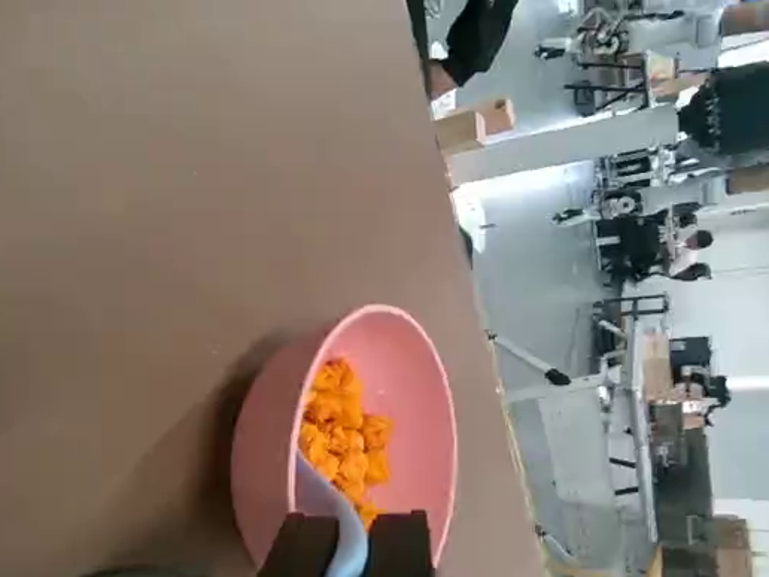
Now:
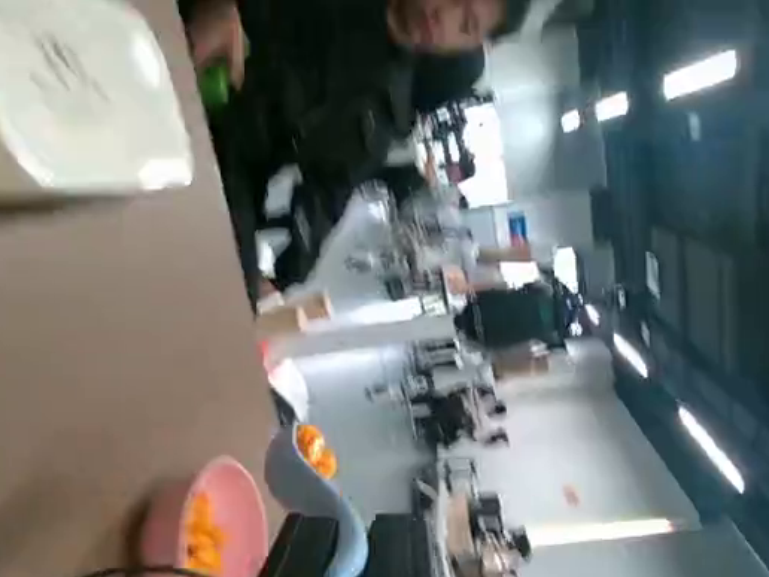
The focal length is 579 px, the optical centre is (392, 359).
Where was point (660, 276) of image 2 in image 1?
out of view
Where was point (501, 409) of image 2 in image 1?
[706, 241]
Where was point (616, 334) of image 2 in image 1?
out of view
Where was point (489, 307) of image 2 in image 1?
[733, 97]
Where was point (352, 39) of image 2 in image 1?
out of view
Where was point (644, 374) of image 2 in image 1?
out of view
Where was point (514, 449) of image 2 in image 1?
[718, 287]
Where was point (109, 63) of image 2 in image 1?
out of view
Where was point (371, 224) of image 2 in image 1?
[562, 9]
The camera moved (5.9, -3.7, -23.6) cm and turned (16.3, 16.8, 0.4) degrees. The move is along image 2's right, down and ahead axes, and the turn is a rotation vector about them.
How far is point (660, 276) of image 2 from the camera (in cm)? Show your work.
In image 1: out of view, so can't triangulate
Depth by eye ≈ 606.1 cm
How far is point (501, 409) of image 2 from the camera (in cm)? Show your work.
In image 1: (706, 241)
Lens distortion: small
Without the rotation = (706, 241) rotated by (-16.3, -16.8, -0.4) degrees = (508, 411)
Shift in x = 508 − 501 = 7 px, too small to triangulate
Depth by eye ≈ 727.0 cm
